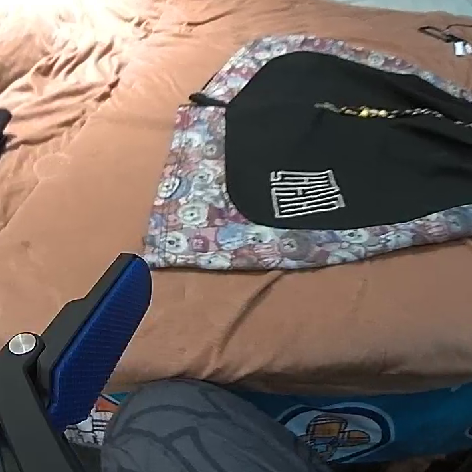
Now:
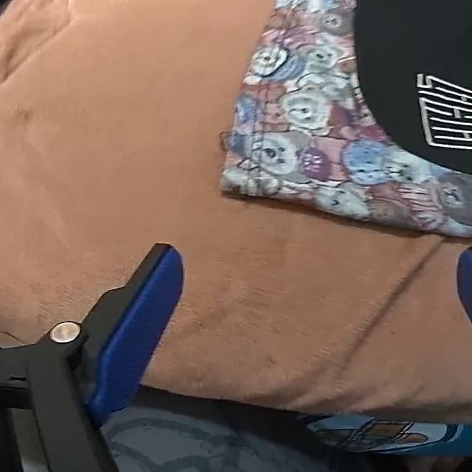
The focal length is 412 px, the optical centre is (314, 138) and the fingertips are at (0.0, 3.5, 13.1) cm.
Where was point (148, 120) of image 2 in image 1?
[99, 236]
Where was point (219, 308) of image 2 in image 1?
[149, 326]
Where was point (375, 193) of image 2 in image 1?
[237, 253]
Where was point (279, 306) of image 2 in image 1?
[181, 321]
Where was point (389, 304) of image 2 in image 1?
[247, 310]
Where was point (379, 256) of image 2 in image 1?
[239, 287]
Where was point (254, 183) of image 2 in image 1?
[161, 260]
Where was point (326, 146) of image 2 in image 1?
[205, 233]
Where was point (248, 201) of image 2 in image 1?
[161, 270]
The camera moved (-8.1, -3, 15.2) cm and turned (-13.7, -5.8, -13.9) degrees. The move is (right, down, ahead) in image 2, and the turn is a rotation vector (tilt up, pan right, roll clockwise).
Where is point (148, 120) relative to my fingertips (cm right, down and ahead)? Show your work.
In image 1: (99, 236)
Lens distortion: too large to triangulate
Estimated depth: about 23.7 cm
Right of the camera: about -10.1 cm
Down from the camera: about -1.1 cm
From the fingertips = (right, down, depth) - fingertips = (-10.1, -1.1, 23.7) - (0.0, 3.5, 13.1) = (-10.1, -4.6, 10.6) cm
Is that point where the fingertips would close? no
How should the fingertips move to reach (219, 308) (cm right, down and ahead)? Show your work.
In image 1: (149, 326)
Lens distortion: too large to triangulate
Estimated depth: about 17.1 cm
Right of the camera: about -4.3 cm
Down from the camera: about 7.7 cm
From the fingertips = (right, down, depth) - fingertips = (-4.3, 7.7, 17.1) - (0.0, 3.5, 13.1) = (-4.3, 4.2, 4.0) cm
Is that point where the fingertips would close? no
